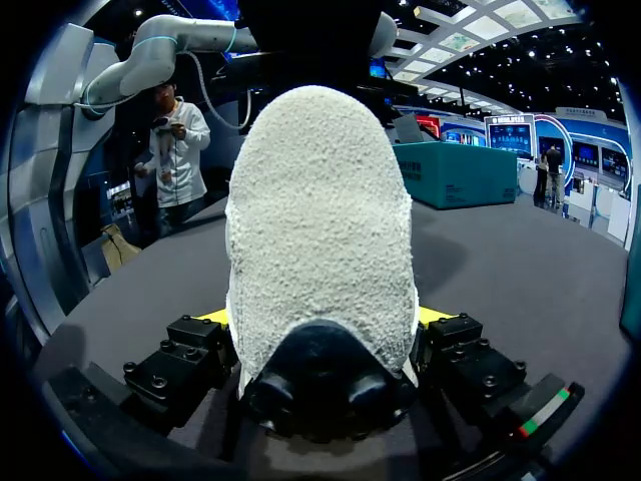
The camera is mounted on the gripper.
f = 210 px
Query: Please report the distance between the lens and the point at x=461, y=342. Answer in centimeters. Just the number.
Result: 6.1
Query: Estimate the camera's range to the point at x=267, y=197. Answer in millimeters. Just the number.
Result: 66
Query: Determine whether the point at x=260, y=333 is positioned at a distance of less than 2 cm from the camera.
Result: Nope
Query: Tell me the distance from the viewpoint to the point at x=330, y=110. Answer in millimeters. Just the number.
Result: 67
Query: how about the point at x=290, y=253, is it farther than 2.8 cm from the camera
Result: Yep
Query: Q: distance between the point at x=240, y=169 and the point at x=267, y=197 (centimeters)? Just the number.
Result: 1.5
